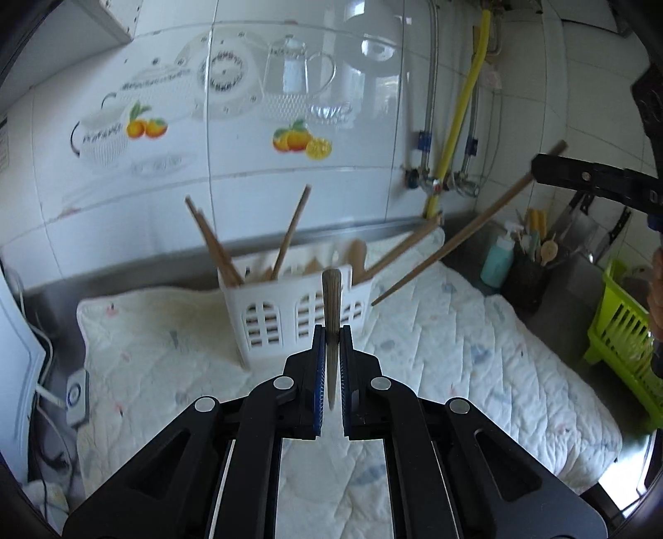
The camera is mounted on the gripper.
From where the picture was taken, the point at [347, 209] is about 47 centimeters away.
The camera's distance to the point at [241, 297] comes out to 26 centimeters.
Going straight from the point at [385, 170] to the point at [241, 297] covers 36 centimeters.
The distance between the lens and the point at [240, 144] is 33 centimeters.
